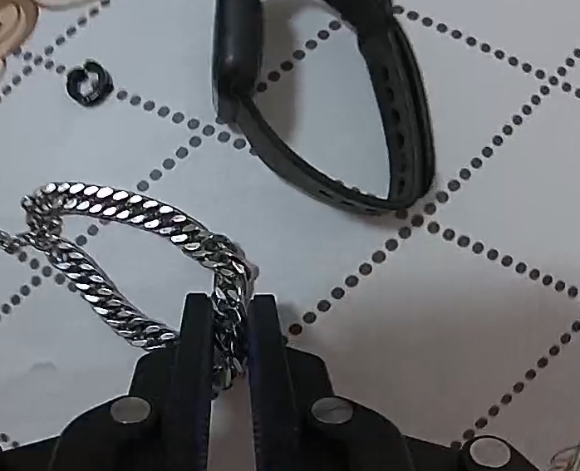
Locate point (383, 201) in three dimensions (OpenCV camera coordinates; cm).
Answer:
(2.4, -0.8, 12.7)

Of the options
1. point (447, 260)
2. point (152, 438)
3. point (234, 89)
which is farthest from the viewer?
point (447, 260)

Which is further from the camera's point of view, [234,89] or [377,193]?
[377,193]

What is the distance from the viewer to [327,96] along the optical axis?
138 mm

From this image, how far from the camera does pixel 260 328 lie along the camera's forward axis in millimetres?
105

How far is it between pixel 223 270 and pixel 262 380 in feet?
0.168

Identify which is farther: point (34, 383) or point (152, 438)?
point (34, 383)

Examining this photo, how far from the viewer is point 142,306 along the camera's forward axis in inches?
5.34

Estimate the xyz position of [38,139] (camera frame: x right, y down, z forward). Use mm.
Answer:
(-76, -28, 140)

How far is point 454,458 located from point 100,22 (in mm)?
149

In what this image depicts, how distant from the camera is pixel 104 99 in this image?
14.0 cm

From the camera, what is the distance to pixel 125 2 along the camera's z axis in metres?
0.142

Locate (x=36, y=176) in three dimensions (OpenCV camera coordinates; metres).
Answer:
(-0.075, -0.017, 0.139)

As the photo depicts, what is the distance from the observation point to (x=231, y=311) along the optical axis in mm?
128

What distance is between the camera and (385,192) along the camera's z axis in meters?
0.136

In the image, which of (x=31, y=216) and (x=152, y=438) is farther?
(x=31, y=216)

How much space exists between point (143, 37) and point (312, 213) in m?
0.073

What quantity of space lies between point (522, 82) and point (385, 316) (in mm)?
79

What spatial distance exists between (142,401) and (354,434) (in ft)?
0.110

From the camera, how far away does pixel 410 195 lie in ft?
0.409

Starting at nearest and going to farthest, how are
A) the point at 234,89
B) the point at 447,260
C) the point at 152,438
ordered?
the point at 152,438 → the point at 234,89 → the point at 447,260

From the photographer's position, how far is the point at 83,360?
13.5cm

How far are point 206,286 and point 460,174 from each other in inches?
2.98
